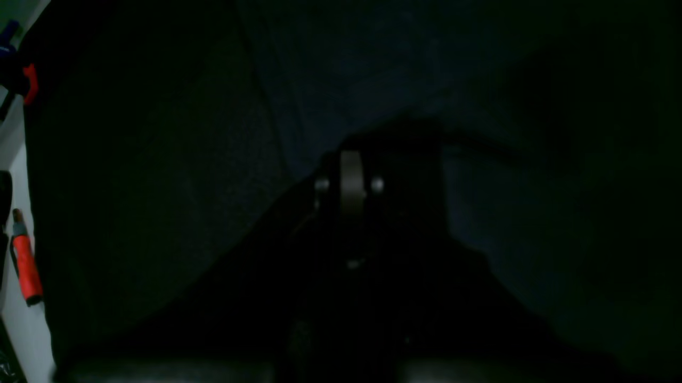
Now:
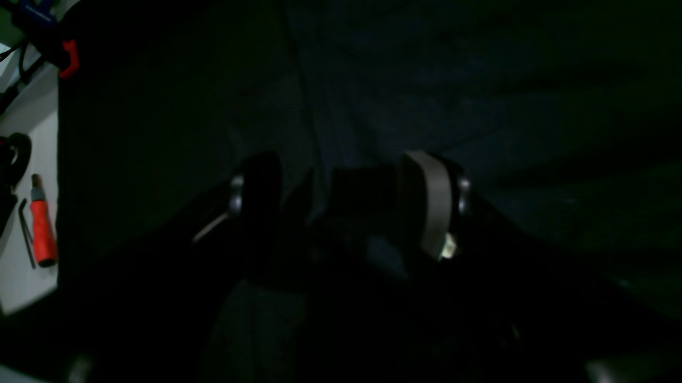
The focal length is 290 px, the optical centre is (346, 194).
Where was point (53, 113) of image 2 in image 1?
[22, 143]
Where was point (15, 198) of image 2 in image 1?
[6, 237]
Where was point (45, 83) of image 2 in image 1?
[16, 114]
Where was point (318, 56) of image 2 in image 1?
out of view
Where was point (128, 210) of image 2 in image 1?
[93, 231]
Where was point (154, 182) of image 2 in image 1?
[113, 194]
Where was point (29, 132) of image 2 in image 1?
[9, 167]
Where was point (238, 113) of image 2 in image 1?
[184, 95]
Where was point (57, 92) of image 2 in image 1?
[24, 121]
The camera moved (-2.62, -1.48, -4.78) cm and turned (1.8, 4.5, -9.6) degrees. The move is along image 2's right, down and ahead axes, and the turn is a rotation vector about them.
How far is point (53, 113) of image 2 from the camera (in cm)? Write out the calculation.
Match in image 1: (22, 143)
Lens distortion: too large to triangulate
Estimated depth ≈ 35.9 cm
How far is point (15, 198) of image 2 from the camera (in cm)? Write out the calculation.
Match in image 1: (6, 237)
Lens distortion: too large to triangulate
Estimated depth ≈ 35.9 cm
